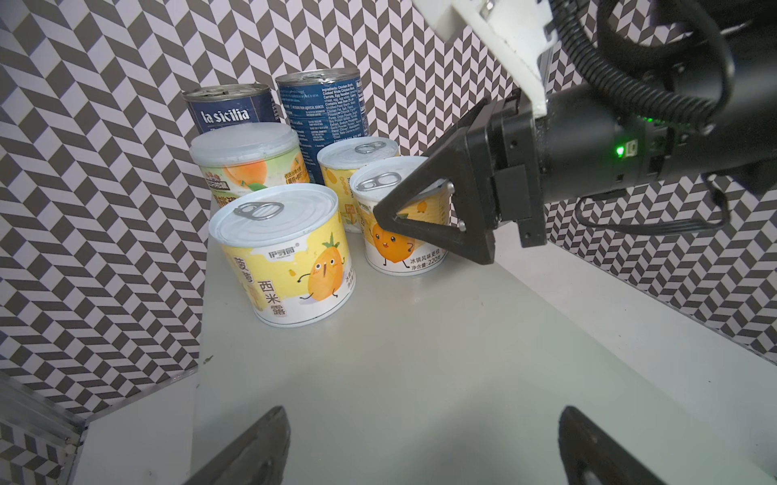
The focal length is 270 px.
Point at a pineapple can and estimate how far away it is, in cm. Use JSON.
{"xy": [279, 233], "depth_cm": 15.4}
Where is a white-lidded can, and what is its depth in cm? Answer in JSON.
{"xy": [346, 155], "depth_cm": 24.6}
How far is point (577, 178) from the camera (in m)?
0.140
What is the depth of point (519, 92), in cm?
14.1
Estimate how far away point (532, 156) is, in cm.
12.6
